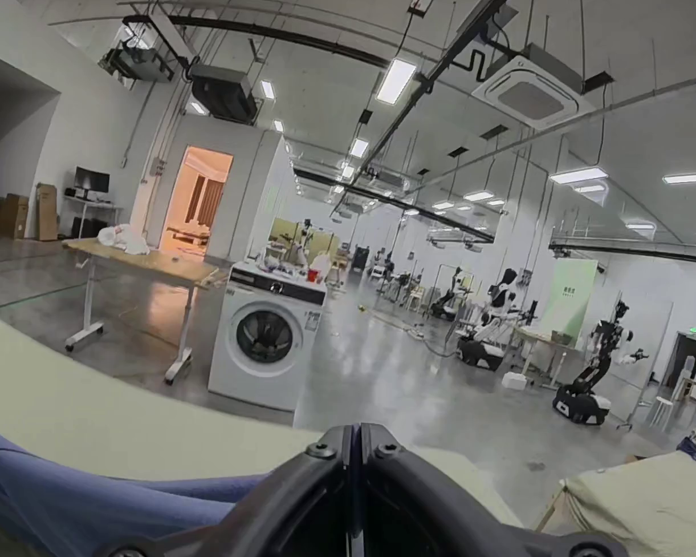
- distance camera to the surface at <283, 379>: 1.91 metres
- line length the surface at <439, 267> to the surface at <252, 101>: 5.92 metres
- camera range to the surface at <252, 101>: 5.79 metres
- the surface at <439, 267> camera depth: 8.17 metres
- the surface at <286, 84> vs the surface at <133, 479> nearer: the surface at <133, 479>
